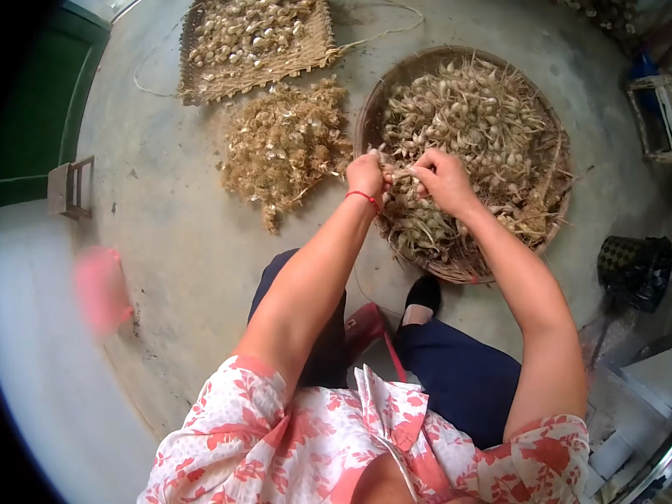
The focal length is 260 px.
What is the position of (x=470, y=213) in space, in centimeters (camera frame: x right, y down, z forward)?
(18.2, -5.3, 31.5)

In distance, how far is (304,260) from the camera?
0.325 m

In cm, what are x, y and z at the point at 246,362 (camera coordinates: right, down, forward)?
(-8.8, 10.3, 21.9)

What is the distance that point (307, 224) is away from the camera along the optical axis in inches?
24.19

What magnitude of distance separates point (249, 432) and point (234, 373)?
59 mm

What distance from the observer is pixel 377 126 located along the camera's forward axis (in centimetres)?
53.0

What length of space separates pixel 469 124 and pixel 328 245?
416 mm

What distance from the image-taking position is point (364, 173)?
389 millimetres

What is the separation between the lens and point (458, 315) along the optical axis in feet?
2.091

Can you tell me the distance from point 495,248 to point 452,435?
23.7cm

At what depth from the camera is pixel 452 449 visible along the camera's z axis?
17.8 cm

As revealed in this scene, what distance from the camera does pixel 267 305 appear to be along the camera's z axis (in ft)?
0.945

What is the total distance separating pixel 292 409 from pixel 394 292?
428mm

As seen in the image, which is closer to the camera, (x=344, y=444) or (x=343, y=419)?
(x=344, y=444)

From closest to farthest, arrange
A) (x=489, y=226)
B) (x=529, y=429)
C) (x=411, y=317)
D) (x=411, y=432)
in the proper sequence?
1. (x=529, y=429)
2. (x=411, y=432)
3. (x=489, y=226)
4. (x=411, y=317)

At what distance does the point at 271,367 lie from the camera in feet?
0.749

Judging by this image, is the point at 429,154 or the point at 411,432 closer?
the point at 411,432

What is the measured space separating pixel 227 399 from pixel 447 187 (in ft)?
1.169

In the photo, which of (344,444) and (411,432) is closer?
(344,444)

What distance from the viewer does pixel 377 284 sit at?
618mm

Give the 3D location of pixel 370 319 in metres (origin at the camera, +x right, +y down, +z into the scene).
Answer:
(0.063, 0.128, 0.480)

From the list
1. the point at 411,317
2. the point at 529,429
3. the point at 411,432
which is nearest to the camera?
the point at 529,429

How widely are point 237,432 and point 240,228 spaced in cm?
54.4
